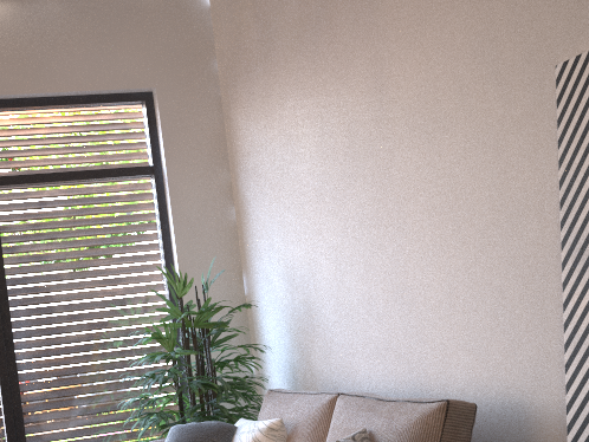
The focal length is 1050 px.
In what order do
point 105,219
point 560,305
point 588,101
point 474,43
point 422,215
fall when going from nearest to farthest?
point 588,101
point 560,305
point 474,43
point 422,215
point 105,219

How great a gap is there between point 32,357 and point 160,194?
1.37 metres

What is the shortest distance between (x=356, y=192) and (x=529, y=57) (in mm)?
1588

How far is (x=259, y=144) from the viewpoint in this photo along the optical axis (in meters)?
6.52

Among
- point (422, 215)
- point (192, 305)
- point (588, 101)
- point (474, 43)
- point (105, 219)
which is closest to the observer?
point (588, 101)

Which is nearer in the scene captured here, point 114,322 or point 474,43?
point 474,43

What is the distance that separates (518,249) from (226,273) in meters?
3.37

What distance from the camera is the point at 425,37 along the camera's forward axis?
4.48m

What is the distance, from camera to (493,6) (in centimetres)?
398

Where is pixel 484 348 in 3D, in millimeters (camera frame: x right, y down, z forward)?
(758, 508, 4191)

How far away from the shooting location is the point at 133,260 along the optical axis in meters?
6.99

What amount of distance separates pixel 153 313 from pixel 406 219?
2.74m

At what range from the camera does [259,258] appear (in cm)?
670

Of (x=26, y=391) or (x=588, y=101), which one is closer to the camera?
(x=588, y=101)

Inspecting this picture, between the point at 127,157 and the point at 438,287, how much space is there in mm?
3174

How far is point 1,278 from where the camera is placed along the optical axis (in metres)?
6.61

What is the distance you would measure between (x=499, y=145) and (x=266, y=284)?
113 inches

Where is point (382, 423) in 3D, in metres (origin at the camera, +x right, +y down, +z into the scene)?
(0.35, 0.81, 4.14)

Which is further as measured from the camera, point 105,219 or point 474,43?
point 105,219

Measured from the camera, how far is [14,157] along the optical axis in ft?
22.4

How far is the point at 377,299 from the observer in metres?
5.09

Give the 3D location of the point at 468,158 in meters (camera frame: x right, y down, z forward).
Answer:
(0.68, -0.24, 4.21)

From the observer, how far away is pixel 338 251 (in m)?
5.50
